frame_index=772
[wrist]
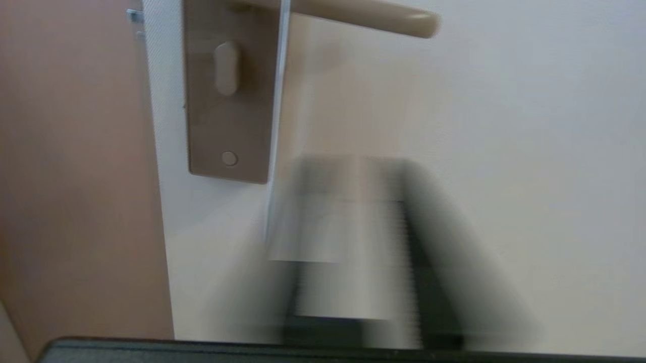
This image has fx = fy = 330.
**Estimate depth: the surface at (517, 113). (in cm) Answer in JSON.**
{"result_cm": 25.3}

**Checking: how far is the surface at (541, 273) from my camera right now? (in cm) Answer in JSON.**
{"result_cm": 33.2}

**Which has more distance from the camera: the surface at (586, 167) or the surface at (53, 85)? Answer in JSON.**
{"result": "surface at (53, 85)"}

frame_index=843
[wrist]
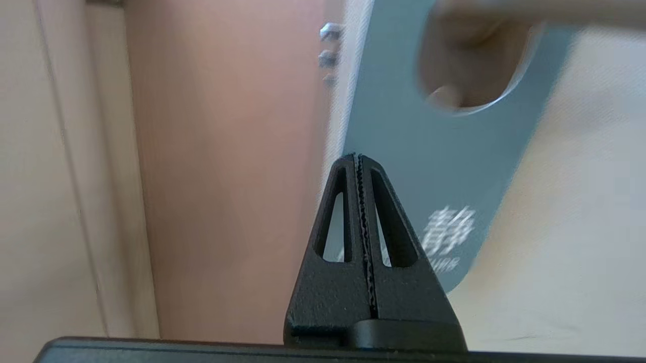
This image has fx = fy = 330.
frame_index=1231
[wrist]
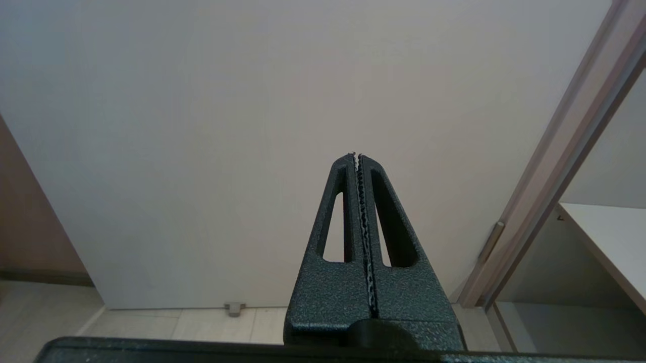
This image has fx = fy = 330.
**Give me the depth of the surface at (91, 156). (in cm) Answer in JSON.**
{"result_cm": 58.0}

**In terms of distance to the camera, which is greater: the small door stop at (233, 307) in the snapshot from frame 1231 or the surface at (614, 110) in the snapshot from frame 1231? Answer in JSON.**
{"result": "small door stop at (233, 307) in the snapshot from frame 1231"}

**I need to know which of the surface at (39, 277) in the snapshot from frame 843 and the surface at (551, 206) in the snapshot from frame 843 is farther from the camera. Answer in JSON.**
{"result": "surface at (39, 277) in the snapshot from frame 843"}

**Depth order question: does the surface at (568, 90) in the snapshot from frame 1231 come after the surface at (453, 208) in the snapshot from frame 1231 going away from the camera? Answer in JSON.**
{"result": false}

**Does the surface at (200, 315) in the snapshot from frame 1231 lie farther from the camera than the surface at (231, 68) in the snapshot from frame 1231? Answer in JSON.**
{"result": true}

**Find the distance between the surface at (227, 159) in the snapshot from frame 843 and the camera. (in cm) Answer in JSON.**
{"result_cm": 39.2}

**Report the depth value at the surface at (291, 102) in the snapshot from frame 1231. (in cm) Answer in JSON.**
{"result_cm": 52.4}

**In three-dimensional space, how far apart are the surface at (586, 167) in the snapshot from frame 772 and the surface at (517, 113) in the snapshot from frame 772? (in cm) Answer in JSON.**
{"result_cm": 8.5}

